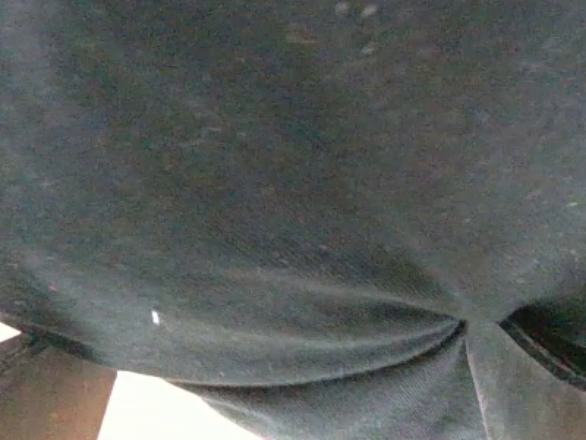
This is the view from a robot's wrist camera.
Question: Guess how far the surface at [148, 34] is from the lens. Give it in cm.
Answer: 7.2

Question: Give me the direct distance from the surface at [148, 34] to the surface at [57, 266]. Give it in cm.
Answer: 4.7

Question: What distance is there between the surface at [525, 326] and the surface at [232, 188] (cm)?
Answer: 6.9

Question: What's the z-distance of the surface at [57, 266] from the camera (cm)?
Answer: 10.0

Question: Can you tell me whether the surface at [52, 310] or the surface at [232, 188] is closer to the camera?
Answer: surface at [232, 188]

